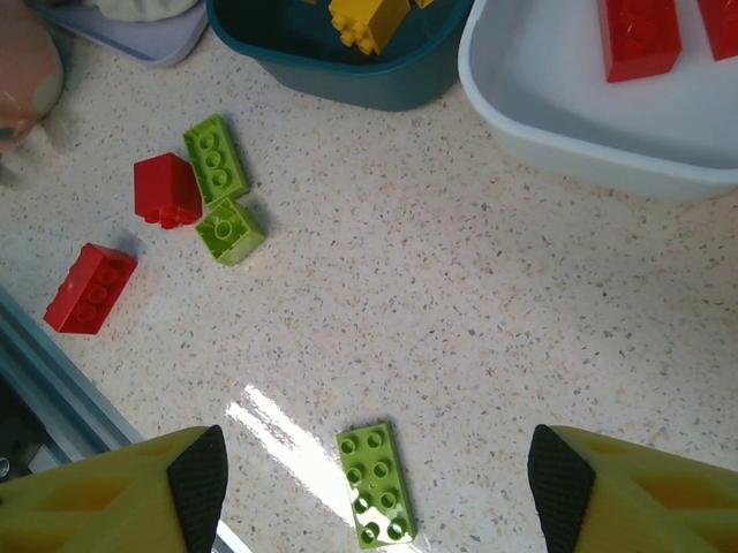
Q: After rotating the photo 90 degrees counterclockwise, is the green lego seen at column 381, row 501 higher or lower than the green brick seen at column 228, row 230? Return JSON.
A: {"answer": "higher"}
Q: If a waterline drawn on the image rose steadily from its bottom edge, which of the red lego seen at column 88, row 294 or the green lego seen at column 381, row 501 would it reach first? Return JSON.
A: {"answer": "the green lego"}
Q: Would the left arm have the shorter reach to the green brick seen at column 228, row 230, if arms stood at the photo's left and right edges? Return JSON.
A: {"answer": "yes"}
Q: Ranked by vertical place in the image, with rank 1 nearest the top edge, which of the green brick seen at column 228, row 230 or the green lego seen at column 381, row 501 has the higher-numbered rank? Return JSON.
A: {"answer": "the green lego"}
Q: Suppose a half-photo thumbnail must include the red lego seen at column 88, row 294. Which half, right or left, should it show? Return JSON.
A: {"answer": "left"}
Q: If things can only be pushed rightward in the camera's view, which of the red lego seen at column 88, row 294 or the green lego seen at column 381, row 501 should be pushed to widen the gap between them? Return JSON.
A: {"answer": "the green lego"}
